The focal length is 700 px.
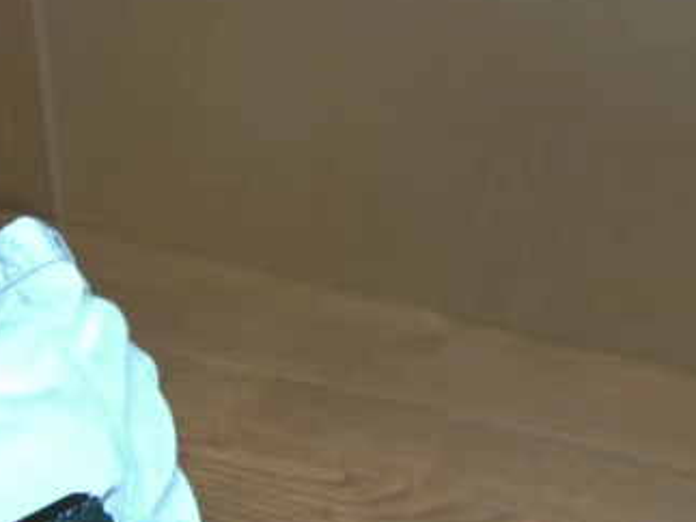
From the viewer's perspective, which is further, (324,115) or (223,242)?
(223,242)

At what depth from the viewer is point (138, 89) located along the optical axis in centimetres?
63.7

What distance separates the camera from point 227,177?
64.5cm

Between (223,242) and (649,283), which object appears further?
(223,242)

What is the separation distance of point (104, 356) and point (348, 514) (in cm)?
16.1

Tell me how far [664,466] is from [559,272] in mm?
194

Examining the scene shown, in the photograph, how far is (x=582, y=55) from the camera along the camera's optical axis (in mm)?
522

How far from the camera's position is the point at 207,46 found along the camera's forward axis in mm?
604

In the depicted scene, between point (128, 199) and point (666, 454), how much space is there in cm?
51.6

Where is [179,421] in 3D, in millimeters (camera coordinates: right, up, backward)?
(-101, -99, -445)

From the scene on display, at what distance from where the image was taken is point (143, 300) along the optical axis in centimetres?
59.0

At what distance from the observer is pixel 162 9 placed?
0.603 meters

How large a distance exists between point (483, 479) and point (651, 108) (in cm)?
31.3

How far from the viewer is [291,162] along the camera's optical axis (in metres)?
0.622

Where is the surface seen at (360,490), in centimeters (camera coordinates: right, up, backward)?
(0.8, -13.3, -40.3)

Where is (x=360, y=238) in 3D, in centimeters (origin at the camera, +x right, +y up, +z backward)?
(1.4, 2.0, -63.0)

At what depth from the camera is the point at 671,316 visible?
57.7 centimetres

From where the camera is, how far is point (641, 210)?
0.552 metres

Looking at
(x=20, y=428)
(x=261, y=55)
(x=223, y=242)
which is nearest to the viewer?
(x=20, y=428)

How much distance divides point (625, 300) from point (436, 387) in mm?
197

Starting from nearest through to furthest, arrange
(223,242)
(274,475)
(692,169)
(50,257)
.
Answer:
(274,475) < (50,257) < (692,169) < (223,242)

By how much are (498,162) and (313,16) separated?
0.614 ft

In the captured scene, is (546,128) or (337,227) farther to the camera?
(337,227)
